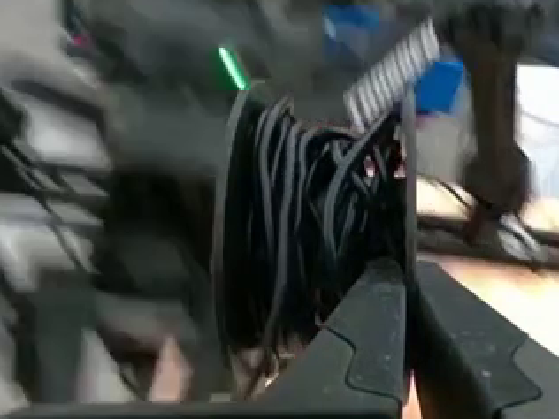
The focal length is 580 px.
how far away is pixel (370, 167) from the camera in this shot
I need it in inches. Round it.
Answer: Approx. 5 in.
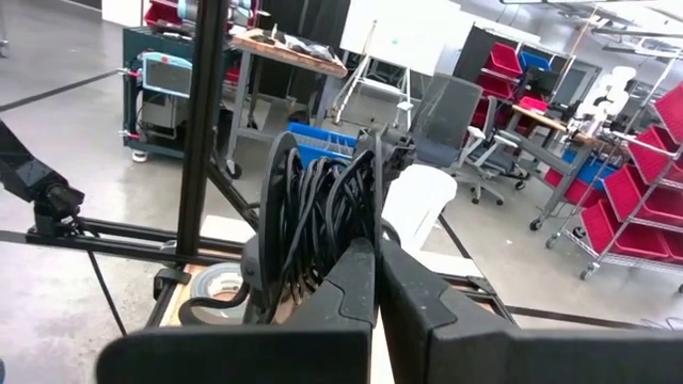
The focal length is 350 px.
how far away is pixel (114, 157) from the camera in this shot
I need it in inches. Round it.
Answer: Approx. 96 in.
